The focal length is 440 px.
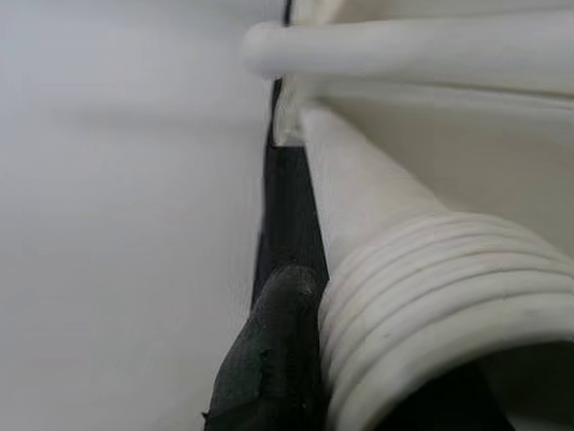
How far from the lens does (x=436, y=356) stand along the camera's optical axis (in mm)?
63

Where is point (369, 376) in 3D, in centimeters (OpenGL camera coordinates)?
(1.2, -2.4, -6.3)

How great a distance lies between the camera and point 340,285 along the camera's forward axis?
70 millimetres

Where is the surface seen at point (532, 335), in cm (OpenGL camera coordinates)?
(3.6, -1.8, -6.3)

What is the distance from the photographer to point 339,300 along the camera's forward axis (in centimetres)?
6.8

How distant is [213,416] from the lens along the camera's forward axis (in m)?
0.065

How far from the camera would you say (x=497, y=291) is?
6.9 cm

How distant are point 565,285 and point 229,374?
56 mm

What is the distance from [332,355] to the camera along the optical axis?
0.065m

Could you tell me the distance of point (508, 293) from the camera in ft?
0.226

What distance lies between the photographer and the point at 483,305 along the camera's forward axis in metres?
0.068

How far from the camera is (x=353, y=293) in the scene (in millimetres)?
68

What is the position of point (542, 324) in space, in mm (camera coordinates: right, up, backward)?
(38, -16, -63)
